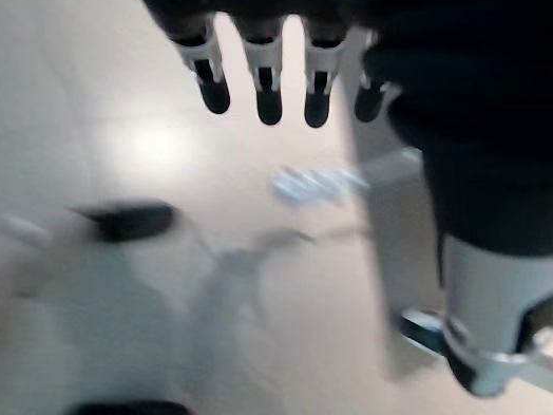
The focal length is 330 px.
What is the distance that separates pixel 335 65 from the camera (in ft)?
0.520

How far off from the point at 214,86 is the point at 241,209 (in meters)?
0.459

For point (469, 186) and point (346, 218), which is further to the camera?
point (346, 218)

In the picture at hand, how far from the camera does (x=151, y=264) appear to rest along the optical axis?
574 millimetres

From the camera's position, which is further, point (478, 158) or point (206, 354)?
point (206, 354)

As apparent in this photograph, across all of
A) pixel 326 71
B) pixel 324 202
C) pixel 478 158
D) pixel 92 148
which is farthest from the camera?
pixel 324 202

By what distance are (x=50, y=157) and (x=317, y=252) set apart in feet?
1.557

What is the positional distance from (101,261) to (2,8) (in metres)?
0.424

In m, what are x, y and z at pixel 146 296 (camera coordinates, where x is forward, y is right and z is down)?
(0.569, -0.217, 0.150)

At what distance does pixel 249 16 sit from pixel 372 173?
0.641 meters

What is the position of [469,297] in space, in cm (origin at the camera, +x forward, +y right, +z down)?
(13.3, 8.3, 3.9)

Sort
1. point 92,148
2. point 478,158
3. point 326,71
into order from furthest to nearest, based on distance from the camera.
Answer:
point 92,148 > point 326,71 > point 478,158

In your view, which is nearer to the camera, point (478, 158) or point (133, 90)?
point (478, 158)

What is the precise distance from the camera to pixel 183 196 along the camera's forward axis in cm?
59.8

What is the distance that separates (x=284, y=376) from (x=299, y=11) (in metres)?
0.653

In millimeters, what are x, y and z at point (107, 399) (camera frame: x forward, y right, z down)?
(546, -275, 315)

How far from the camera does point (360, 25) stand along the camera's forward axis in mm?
86

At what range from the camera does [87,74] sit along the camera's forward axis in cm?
58.3

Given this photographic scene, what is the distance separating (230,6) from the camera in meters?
0.096

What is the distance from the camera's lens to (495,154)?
0.083m

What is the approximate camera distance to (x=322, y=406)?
0.645 m

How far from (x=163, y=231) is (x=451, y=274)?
0.513 meters

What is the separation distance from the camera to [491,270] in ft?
0.380
